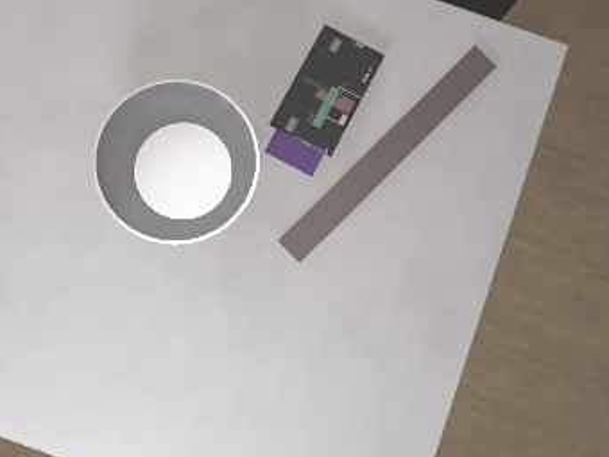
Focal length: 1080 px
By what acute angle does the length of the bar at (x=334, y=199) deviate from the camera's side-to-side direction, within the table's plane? 45°
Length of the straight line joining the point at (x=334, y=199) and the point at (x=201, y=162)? 5.7 inches
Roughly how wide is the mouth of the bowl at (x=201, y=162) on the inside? 6.2 inches
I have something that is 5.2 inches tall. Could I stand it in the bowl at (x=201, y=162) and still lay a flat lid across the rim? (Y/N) N
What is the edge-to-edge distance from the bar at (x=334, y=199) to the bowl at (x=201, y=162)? 2.4 inches
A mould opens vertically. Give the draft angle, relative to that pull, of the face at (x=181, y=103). 23°
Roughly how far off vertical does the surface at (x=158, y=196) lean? 89°
